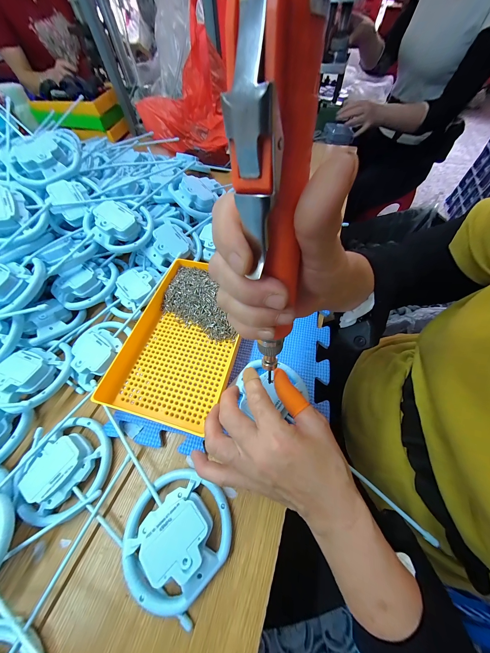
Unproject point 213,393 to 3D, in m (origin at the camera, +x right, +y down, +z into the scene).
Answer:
(-0.040, 0.086, 0.273)

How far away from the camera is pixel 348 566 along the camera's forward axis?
152 millimetres

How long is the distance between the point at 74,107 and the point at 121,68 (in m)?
0.56

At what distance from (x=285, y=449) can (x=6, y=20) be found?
2008 millimetres

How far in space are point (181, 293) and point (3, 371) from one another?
250 millimetres

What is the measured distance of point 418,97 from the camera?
0.88 m

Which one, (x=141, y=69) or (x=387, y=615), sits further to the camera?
(x=141, y=69)

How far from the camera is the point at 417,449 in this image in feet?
0.87

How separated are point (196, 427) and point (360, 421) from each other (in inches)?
9.70

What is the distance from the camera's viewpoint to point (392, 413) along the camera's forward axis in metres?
0.30

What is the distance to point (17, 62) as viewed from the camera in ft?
3.46

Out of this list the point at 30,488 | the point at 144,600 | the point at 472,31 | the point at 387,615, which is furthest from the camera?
the point at 472,31

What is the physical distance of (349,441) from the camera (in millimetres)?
327

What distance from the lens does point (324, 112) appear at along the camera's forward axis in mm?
732

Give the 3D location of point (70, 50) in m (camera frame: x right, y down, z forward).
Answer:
(-0.905, -1.432, 1.097)

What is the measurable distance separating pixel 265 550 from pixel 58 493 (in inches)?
9.03

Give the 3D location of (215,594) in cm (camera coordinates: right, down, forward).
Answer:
(-2.8, 25.6, 20.2)

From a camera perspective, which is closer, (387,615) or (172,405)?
(387,615)

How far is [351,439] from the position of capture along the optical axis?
325 mm

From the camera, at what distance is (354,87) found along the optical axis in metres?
0.94

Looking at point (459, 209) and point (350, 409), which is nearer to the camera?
point (350, 409)

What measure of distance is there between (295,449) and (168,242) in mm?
361

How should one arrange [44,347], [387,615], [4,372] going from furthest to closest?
[44,347] → [4,372] → [387,615]
